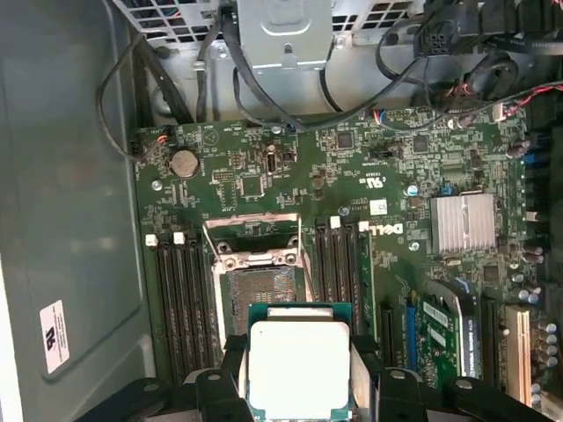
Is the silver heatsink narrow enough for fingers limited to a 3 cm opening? No
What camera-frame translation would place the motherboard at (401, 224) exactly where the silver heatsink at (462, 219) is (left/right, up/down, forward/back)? Right 4.3 cm; up 0.4 cm; back 1.1 cm
